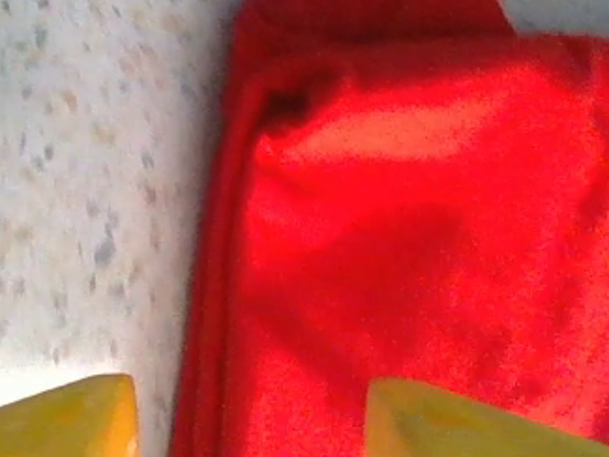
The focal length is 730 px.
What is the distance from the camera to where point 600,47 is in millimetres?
204

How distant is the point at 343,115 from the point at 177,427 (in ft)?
0.27

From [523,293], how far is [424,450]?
0.501ft

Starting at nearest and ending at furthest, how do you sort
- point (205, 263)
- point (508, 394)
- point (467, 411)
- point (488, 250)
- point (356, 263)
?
point (467, 411) < point (205, 263) < point (356, 263) < point (488, 250) < point (508, 394)

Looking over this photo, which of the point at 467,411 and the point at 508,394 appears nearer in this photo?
the point at 467,411

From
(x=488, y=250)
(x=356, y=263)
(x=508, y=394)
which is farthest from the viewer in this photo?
(x=508, y=394)

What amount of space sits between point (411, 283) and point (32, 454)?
12.7cm

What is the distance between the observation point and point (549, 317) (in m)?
0.24

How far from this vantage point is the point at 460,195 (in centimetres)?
18.6

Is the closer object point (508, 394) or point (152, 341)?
point (152, 341)

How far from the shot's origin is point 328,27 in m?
0.16

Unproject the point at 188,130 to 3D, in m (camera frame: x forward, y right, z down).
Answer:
(0.147, -0.024, -0.020)

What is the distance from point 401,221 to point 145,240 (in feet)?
0.21

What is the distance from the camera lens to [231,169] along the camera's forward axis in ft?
0.47

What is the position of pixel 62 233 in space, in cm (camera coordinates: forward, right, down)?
(13.5, -4.6, 0.1)

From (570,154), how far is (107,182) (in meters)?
0.13

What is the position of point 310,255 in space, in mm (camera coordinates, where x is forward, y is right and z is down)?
(163, 1, 6)

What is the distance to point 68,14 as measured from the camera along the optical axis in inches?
4.75

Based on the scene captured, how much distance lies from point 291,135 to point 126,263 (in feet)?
0.14

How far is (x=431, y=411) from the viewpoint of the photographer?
8.4cm

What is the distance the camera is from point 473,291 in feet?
0.67

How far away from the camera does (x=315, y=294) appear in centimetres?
16.8

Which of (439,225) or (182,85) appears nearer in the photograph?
(182,85)
